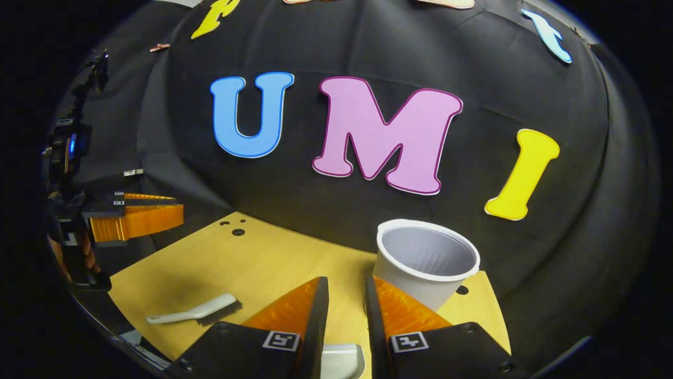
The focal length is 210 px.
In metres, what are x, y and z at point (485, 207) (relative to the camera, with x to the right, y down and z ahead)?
(0.396, 0.054, 0.453)

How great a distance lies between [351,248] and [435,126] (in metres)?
0.493

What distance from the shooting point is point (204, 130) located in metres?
0.568

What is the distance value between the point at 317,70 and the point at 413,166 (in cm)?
36.0

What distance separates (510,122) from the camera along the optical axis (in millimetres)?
338

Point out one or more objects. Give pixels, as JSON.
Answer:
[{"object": "small white plastic broom", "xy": [195, 310]}, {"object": "yellow wooden table", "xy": [270, 263]}]

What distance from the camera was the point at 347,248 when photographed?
2.223ft

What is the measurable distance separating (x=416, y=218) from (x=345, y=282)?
27.5 centimetres

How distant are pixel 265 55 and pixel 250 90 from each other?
12.9cm

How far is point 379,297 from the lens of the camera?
0.109 meters

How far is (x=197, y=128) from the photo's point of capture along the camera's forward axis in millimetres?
560

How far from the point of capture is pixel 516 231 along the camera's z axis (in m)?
0.434

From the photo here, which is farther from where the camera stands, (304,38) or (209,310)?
(304,38)

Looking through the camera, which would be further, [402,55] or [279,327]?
[402,55]

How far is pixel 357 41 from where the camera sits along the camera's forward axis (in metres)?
0.371

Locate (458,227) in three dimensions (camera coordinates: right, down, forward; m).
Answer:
(0.341, 0.124, 0.507)

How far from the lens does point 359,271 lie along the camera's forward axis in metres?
0.561

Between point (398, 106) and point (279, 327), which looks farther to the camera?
point (398, 106)
